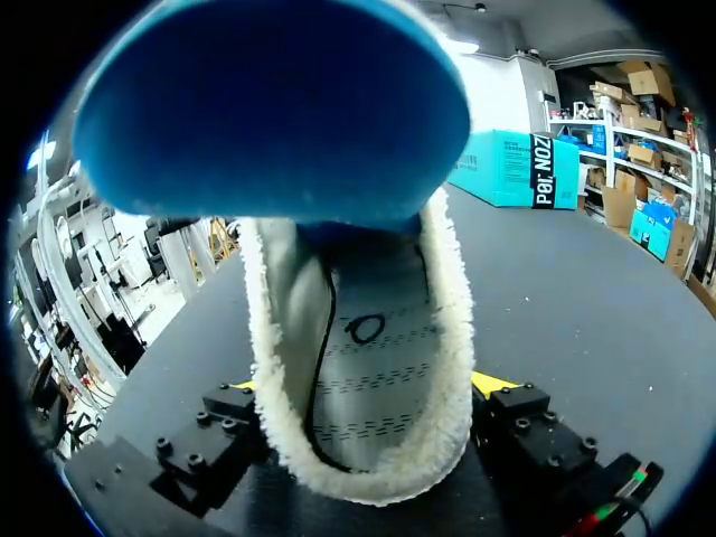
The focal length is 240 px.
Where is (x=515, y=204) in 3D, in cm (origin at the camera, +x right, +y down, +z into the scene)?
(26.2, -15.0, 35.7)

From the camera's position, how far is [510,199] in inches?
13.95

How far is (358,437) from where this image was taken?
0.08m

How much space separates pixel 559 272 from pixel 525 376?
0.448ft

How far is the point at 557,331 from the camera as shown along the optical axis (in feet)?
0.38

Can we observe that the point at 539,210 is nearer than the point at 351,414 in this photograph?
No

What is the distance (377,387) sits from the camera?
3.85 inches

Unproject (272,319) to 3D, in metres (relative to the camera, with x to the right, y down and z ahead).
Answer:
(-0.033, 0.011, 0.072)

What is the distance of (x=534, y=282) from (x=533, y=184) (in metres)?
0.30

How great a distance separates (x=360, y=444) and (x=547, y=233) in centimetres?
32.8

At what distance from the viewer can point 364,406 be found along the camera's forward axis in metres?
0.09

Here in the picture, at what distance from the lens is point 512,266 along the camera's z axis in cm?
19.1

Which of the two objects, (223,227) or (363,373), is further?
(223,227)

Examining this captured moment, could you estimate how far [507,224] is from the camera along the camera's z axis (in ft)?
0.96

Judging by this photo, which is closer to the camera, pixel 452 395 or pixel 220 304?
pixel 452 395

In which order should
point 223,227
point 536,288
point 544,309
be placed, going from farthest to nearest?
point 223,227 > point 536,288 > point 544,309

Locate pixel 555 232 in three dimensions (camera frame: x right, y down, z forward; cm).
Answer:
(26.1, -7.6, 25.5)

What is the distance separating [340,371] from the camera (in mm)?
107

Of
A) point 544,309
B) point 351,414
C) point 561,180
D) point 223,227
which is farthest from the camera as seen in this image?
point 223,227

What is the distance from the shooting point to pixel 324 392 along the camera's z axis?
0.327 feet

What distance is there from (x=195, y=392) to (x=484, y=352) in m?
0.18

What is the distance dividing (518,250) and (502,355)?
15.6 centimetres

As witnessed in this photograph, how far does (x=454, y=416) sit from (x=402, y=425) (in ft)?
0.12
